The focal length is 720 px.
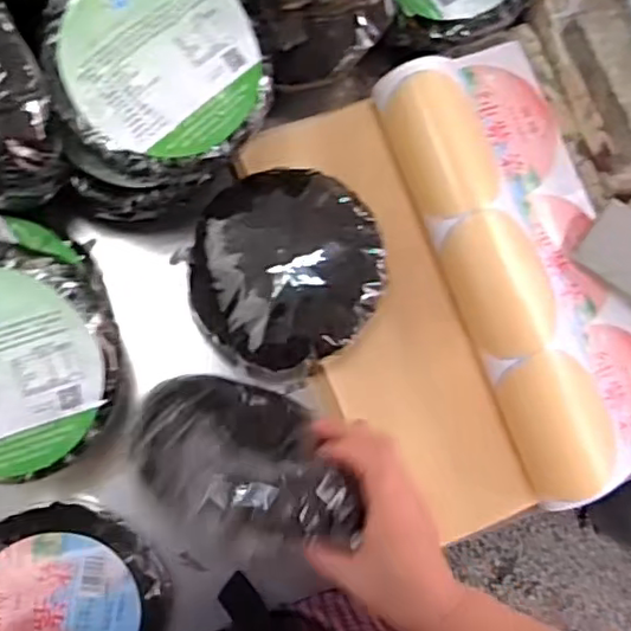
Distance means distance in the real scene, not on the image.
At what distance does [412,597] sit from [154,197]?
0.388 meters

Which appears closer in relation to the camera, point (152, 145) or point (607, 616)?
point (152, 145)

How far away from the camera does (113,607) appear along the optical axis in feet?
1.838

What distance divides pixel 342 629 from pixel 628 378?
0.373 meters

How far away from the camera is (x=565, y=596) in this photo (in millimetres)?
1423

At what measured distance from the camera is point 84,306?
0.527 metres

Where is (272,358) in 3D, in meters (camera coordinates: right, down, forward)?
(-0.037, 0.037, 0.616)

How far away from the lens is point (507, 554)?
4.630 feet

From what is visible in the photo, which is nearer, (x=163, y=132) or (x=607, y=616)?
(x=163, y=132)

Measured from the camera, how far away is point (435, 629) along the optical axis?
0.440 m

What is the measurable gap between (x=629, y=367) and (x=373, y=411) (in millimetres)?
249

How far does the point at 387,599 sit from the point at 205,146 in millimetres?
354

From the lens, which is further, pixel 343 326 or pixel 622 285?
pixel 622 285

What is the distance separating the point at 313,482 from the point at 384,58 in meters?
0.465

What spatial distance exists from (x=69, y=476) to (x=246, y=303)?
237 mm

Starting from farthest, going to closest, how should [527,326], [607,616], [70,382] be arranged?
[607,616], [527,326], [70,382]

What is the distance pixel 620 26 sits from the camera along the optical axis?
710mm

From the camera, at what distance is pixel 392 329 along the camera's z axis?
28.19 inches

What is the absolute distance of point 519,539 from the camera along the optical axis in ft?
4.669

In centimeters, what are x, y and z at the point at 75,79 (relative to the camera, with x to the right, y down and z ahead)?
(-18.0, -17.6, 53.6)

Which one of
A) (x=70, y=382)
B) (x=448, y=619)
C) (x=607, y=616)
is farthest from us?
(x=607, y=616)

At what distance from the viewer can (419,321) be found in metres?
0.711

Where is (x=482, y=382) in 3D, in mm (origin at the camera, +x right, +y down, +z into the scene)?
(159, 66, 700)
